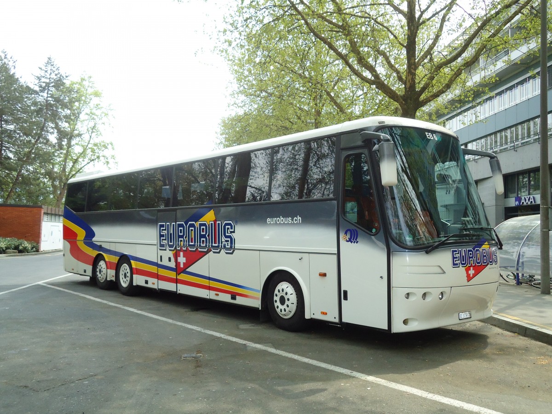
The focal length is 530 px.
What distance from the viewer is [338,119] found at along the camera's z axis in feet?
79.0

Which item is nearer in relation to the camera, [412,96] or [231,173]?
[231,173]

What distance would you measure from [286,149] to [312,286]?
244cm

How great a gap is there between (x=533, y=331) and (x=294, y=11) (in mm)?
11838

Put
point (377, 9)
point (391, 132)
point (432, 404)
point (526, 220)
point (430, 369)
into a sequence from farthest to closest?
1. point (377, 9)
2. point (526, 220)
3. point (391, 132)
4. point (430, 369)
5. point (432, 404)

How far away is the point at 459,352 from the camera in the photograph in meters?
7.42

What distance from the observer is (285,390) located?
18.2 feet

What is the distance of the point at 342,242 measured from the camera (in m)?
7.89

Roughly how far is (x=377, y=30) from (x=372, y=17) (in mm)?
518

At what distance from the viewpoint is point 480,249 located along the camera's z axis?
7719 mm

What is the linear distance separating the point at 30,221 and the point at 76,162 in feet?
60.1

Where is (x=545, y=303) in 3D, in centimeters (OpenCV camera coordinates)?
(568, 203, 1119)

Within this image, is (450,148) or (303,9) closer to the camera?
(450,148)

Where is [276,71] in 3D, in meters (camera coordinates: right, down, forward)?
(0.03, -5.35, 20.94)

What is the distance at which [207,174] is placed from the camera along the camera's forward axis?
11.0 meters

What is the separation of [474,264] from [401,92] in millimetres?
17912

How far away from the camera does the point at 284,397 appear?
5.32 m

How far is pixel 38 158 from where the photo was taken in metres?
48.3

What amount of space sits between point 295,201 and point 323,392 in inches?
153

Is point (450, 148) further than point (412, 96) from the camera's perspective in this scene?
No

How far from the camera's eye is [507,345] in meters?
7.89

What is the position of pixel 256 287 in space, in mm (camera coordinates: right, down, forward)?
(-350, 1444, 9516)

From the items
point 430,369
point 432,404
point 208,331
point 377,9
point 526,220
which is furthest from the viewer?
point 377,9
